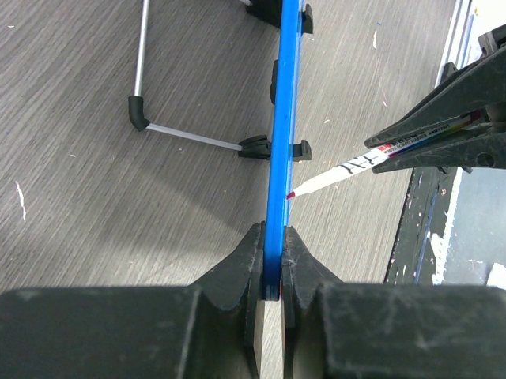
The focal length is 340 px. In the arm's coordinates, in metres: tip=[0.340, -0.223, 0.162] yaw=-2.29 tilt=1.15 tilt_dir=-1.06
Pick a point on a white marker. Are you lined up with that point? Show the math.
White marker: pixel (366, 161)
Going straight down, the gripper lands at: (161, 238)
Offset right in the picture ≈ 0.087 m
Offset up in the picture ≈ 0.048 m
Picture right, in the arm's axes = (cos(yaw), sin(yaw)) = (cos(-2.29), sin(-2.29)) = (-0.659, -0.752)
Picture up, in the arm's axes = (-sin(yaw), cos(yaw)) = (0.752, -0.659)
Move = offset right × picture right + offset up × picture up = 0.087 × (-0.659, -0.752) + 0.048 × (0.752, -0.659) = (-0.021, -0.097) m
Target = tip + move = (0.340, -0.223) + (-0.021, -0.097) = (0.319, -0.320) m
Length of the move = √((-0.021)² + (-0.097)²) = 0.099 m
Lined up (within 0.02 m)? 0.099 ≥ 0.02, so no
